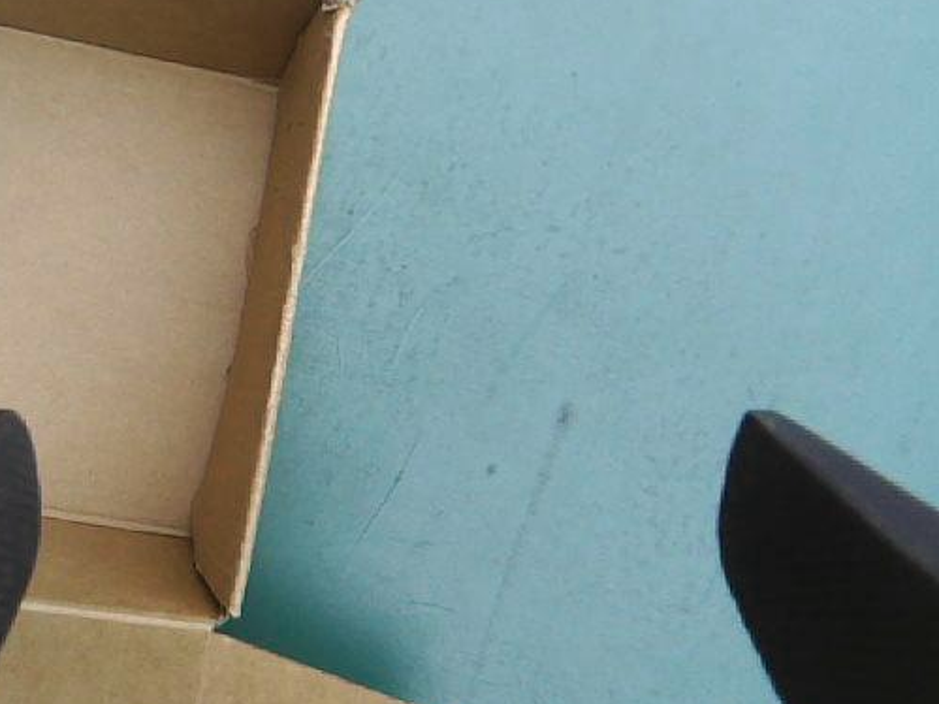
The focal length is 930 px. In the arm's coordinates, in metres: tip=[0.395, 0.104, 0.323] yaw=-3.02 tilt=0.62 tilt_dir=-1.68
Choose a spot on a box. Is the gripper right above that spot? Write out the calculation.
Box: pixel (49, 104)
Spot straight below the gripper: (257, 464)
Offset right in the image ≈ -0.087 m
Offset up in the image ≈ 0.134 m
Image right, in the arm's axes = (cos(yaw), sin(yaw)) = (cos(-3.02), sin(-3.02)) = (-0.993, -0.121)
Image up, in the arm's axes = (-sin(yaw), cos(yaw)) = (0.121, -0.993)
Move = offset right × image right + offset up × image up = -0.087 × (-0.993, -0.121) + 0.134 × (0.121, -0.993) = (0.103, -0.123) m
Target = tip + move = (0.395, 0.104) + (0.103, -0.123) = (0.498, -0.019) m
Length of the move = √(0.103² + (-0.123)²) = 0.160 m
Lined up (within 0.02 m)? 0.160 ≥ 0.02, so no
